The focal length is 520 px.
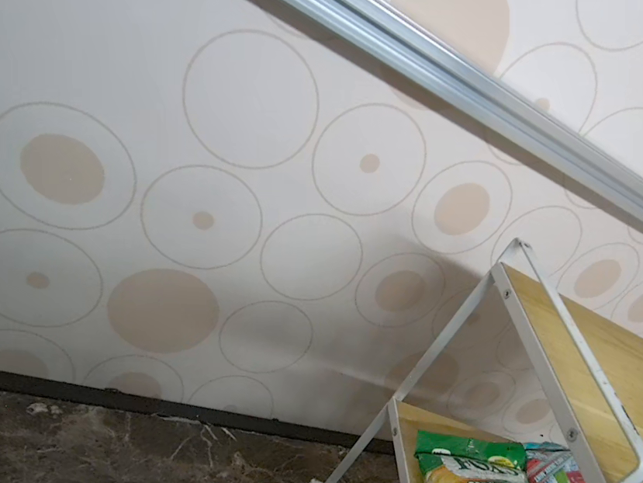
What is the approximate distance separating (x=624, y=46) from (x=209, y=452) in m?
0.537

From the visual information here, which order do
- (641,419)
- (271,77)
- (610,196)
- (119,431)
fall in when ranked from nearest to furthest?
(641,419) < (271,77) < (610,196) < (119,431)

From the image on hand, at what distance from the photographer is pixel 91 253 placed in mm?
494

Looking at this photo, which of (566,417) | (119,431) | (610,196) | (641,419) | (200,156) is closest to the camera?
(566,417)

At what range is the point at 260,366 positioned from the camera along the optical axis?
610mm

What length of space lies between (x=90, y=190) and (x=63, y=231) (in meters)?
0.046

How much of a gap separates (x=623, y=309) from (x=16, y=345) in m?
0.708

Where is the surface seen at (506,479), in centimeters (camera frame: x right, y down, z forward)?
(17.0, 20.3, 43.5)

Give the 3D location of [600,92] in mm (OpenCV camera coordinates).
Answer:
(253, -123, 469)

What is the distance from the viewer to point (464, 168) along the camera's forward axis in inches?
19.66

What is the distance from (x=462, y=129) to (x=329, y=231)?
15.3 cm

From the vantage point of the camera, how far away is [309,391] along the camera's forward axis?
0.649 m

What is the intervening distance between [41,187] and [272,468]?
13.55 inches

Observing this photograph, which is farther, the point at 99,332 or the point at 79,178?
the point at 99,332

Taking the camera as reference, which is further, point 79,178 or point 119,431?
point 119,431

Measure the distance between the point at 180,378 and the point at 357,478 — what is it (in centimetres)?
24.0

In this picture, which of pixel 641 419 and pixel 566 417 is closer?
pixel 566 417

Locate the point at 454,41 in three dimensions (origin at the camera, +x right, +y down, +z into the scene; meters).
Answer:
(0.108, -0.144, 0.429)

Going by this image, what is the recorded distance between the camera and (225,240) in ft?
1.667

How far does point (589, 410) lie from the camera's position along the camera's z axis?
299mm

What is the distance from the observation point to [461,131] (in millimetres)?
478

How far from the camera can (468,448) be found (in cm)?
46.5

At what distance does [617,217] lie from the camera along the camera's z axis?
558 millimetres
